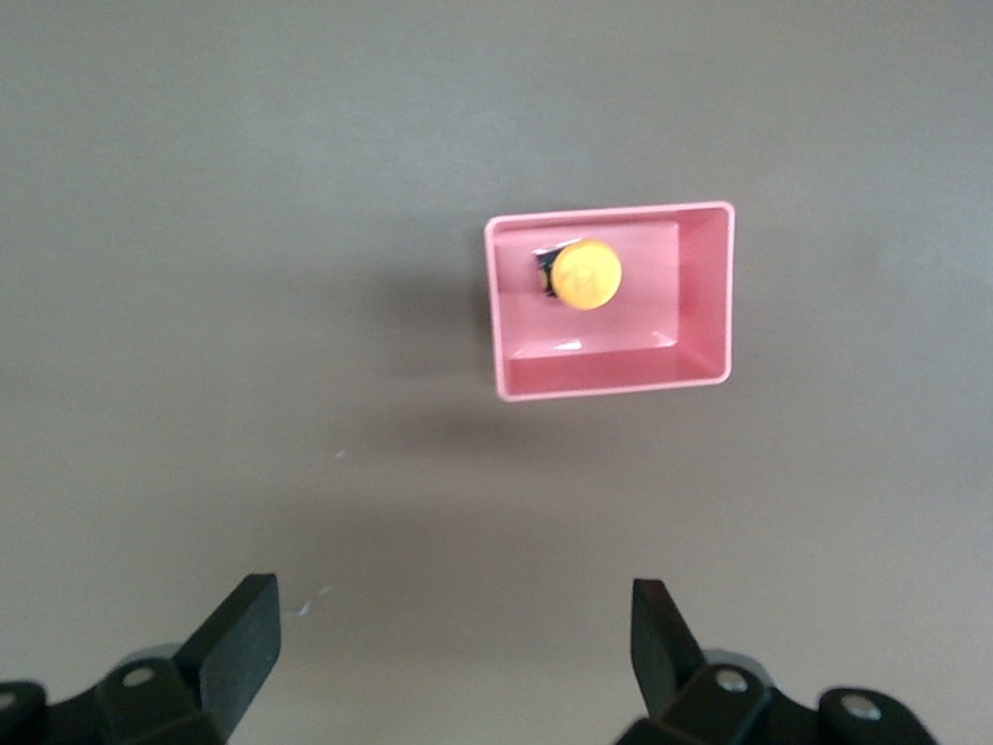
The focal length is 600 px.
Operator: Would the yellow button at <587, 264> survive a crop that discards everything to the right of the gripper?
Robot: no
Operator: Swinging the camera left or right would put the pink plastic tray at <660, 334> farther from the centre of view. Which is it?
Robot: left
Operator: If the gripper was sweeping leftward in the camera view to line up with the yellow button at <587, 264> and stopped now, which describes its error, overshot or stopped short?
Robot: overshot
